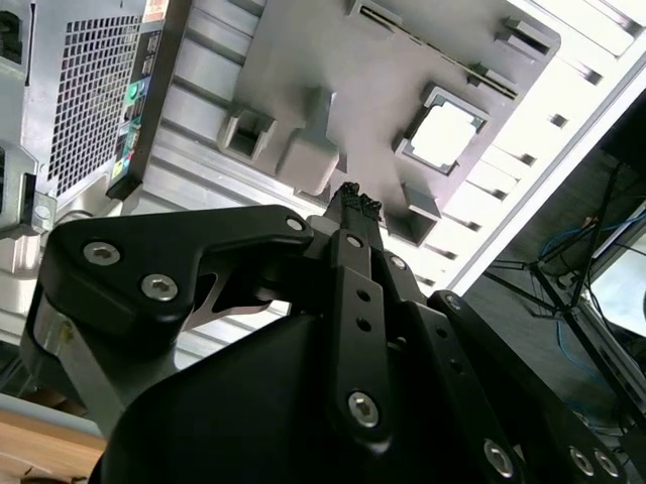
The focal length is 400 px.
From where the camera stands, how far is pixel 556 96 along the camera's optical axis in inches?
13.09

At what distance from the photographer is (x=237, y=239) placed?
0.316 feet

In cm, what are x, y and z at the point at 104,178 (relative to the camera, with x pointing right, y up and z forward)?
(-17.3, 4.9, 31.8)

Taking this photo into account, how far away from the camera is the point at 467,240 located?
1.349 ft

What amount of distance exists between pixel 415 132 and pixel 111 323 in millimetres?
306

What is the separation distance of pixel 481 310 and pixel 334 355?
1602mm

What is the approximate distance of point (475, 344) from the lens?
0.10m

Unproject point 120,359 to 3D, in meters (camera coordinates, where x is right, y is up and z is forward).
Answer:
(-0.035, -0.021, 0.070)

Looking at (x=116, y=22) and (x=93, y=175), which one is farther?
(x=93, y=175)

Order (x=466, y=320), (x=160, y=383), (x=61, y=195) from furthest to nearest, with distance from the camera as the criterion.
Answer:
(x=61, y=195) > (x=466, y=320) > (x=160, y=383)

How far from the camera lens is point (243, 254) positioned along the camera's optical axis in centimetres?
10.0

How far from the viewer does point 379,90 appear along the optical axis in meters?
0.33

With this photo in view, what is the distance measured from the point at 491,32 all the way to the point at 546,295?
1.21 metres

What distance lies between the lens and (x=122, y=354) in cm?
7.1

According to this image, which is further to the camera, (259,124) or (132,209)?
(132,209)

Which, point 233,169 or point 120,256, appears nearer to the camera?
point 120,256

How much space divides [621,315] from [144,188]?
157.4 centimetres

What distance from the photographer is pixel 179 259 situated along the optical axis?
0.268 feet

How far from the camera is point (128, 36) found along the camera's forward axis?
256 millimetres

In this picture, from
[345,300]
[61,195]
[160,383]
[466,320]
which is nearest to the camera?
[160,383]

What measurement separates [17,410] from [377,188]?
92.1cm

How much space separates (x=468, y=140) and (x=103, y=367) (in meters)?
0.33

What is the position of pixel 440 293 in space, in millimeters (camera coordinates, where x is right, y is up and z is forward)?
(36, -16, 120)
